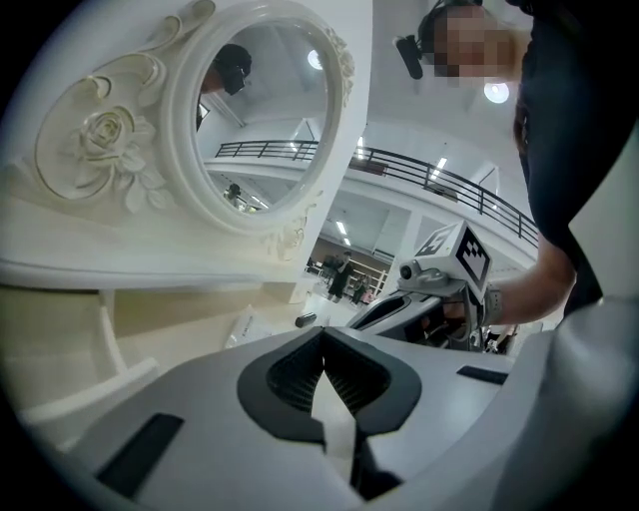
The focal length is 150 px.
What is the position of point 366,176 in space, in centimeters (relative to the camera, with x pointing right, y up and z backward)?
(88.3, 149.2, -265.2)

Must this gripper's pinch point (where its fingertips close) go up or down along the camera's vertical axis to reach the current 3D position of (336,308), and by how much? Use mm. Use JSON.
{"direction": "down", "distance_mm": 170}

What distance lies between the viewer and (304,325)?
1.058 feet

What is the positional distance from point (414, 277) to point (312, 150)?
432.8 cm

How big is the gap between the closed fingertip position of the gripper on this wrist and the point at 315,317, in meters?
0.286

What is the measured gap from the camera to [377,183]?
2.558 m

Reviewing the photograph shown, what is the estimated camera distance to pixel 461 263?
110 mm

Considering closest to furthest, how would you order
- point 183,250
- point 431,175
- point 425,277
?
point 425,277, point 183,250, point 431,175

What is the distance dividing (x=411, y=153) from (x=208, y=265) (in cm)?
436.1

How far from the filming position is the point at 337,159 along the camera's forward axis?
2.079 feet

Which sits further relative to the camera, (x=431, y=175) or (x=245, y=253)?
(x=431, y=175)

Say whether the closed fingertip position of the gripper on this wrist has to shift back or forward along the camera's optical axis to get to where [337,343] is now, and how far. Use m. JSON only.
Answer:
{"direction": "back", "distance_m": 0.022}

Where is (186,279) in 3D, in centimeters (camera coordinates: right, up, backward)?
(-13.4, -2.6, -12.0)

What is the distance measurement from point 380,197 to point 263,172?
2994 millimetres

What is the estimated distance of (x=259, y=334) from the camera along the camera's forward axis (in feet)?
0.691

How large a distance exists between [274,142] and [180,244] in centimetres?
527.5

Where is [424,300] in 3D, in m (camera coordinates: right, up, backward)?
(0.104, -0.047, -0.130)

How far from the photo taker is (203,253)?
24.1cm

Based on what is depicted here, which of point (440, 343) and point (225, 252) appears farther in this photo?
point (225, 252)

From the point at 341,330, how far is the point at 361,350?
0.035 meters

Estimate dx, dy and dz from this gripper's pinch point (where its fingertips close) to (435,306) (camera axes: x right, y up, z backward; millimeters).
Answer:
(96, 5, -3)

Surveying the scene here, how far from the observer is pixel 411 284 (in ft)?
0.554

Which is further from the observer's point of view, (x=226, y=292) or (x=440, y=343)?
(x=226, y=292)

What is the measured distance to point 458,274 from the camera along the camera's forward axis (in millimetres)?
114

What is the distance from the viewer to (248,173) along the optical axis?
3672 mm

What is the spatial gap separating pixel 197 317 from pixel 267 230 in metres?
0.255

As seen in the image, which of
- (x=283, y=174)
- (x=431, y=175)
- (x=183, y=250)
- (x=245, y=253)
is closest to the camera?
(x=183, y=250)
